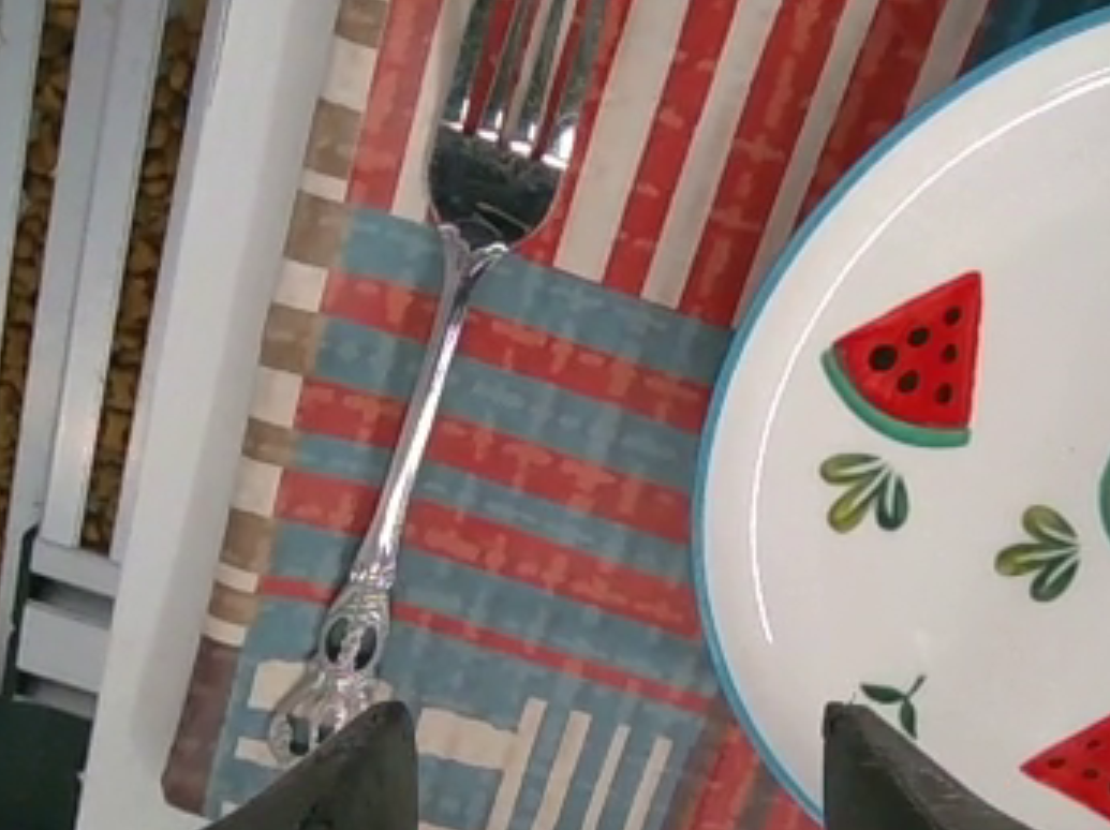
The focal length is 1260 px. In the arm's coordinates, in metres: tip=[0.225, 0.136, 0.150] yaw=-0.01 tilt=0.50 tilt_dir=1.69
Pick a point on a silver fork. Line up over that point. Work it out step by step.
Silver fork: at (439, 352)
Where the gripper would land: (665, 437)
Gap right in the image ≈ -0.046 m
Gap up in the image ≈ 0.021 m
Image right, in the arm's axes = (cos(yaw), sin(yaw)) = (cos(-0.01), sin(-0.01)) = (1.000, -0.010)
Image up, in the arm's axes = (-sin(yaw), cos(yaw)) = (0.010, 1.000)
Move = gap right · image right + gap up · image up = -0.046 · (1.000, -0.010) + 0.021 · (0.010, 1.000) = (-0.046, 0.021) m
Goal = tip + move = (0.225, 0.136) + (-0.046, 0.021) = (0.179, 0.157) m
Length of the move = √((-0.046)² + 0.021²) = 0.051 m
Lined up already (within 0.02 m)? 0.051 ≥ 0.02, so no
